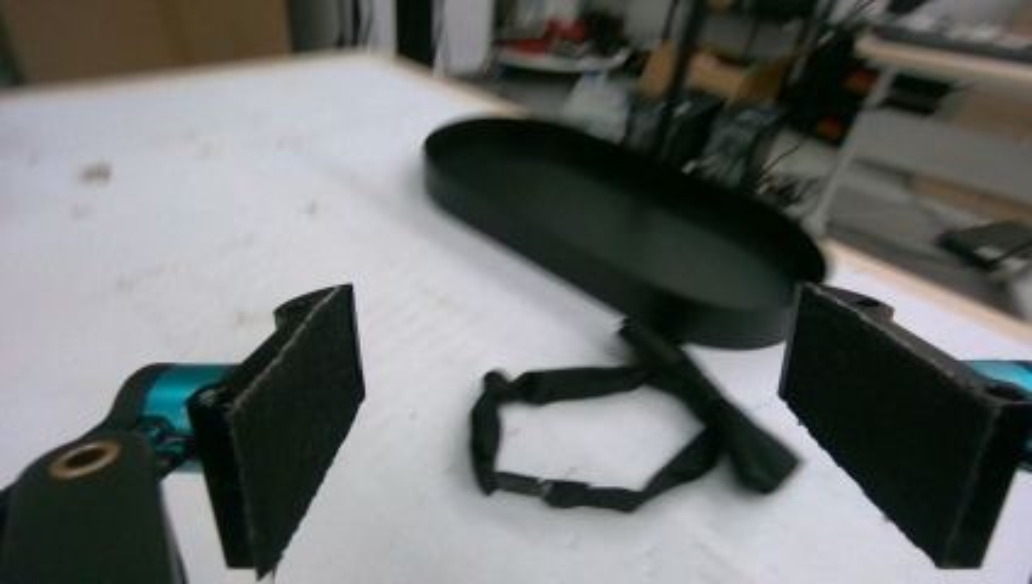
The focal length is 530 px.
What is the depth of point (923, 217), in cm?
200.9
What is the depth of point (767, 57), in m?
2.793
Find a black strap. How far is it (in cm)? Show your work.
Location: (765, 461)
Edge pixels: (471, 439), (729, 403)
Size in pixels = sqrt((729 - 471)^2 + (439 - 403)^2) = 260 px
Physical size ≈ 11.5 cm
Distance = focal length * physical size / size in pixels = 530 * 11.5 / 260 = 23.4 cm
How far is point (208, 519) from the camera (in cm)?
18.7
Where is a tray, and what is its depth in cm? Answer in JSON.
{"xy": [692, 259], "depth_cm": 35.7}
